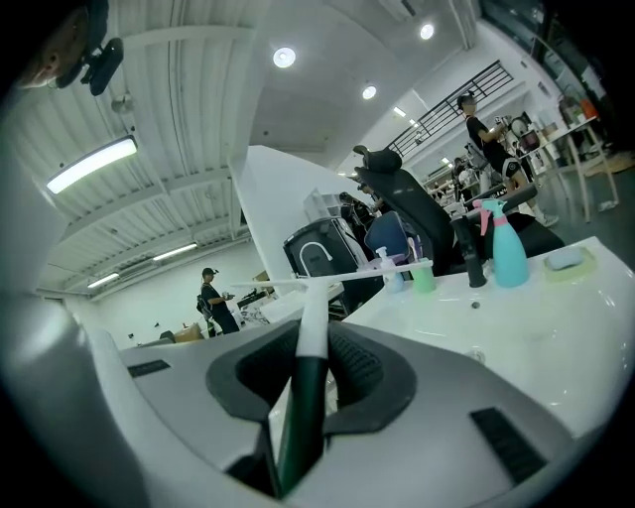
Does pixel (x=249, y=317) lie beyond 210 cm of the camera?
No.
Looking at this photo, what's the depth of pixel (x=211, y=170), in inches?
I'd estimate 73.3 in.
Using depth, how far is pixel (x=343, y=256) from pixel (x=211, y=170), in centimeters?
Close to 230.5 cm.
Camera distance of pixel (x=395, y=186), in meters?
I'd say 0.596 m.
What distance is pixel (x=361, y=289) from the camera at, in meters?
1.374 m, roughly.
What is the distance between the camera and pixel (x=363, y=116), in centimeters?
Depth: 435.4 cm.
